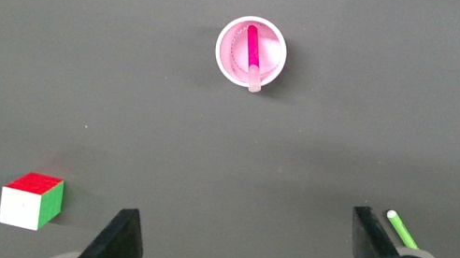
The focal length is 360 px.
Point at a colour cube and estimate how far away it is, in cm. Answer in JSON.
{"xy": [31, 199], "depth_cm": 54.6}
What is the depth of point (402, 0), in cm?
53.2
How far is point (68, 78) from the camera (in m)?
0.573
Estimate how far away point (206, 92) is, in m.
0.567
